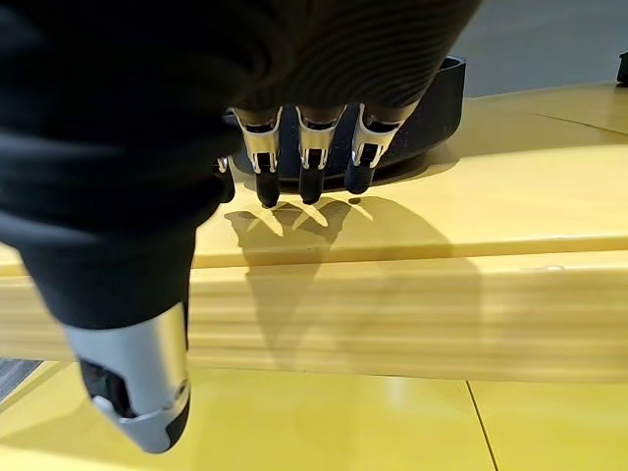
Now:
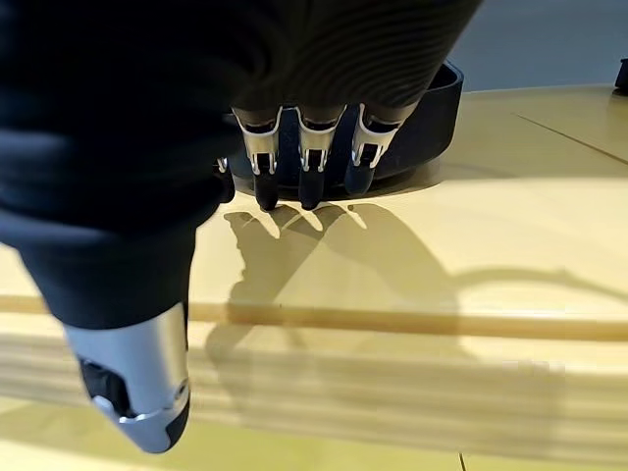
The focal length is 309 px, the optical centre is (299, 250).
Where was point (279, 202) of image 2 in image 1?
[280, 199]
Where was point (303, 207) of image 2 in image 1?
[305, 201]
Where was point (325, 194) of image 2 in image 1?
[326, 186]
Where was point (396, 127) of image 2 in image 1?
on the gripper
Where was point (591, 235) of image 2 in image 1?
[604, 201]
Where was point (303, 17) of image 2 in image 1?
on the gripper
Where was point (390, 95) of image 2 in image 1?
on the gripper
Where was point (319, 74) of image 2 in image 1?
on the gripper
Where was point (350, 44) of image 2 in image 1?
on the gripper
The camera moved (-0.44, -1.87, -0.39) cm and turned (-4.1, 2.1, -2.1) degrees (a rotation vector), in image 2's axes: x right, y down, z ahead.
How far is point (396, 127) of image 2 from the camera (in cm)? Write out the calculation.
Same point in image 1: it moves with the camera, so can't triangulate
Depth ≈ 12.3 cm
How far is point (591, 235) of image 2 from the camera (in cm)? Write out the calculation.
Same point in image 1: (604, 201)
Lens distortion: small
Corrected for the turn = (604, 201) rotated by (4.1, -2.1, 2.1) degrees = (588, 191)
Parallax in y = 191 - 235 = -44 px
Pixels from centre = 191 - 250 = -59 px
Depth = (focal length * move down - pixels from centre * move ahead) / parallax = (309 * (-1.87) - (-59) * (-0.39)) / (-44) = (-577.83 - 23.01) / (-44) = -600.84 / (-44) = 13.7 cm
